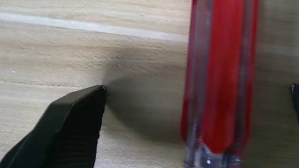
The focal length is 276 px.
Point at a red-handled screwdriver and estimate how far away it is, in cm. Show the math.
Pixel: (220, 89)
Edges: (184, 93), (252, 99)
Apparent size = √((252 − 184)² + (99 − 93)²) = 68 px
True size ≈ 2.2 cm
Depth = focal length × true size / apparent size = 276 × 2.2 / 68 = 8.9 cm
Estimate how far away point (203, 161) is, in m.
0.08
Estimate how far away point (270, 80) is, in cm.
10.3
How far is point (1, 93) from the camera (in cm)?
10.6
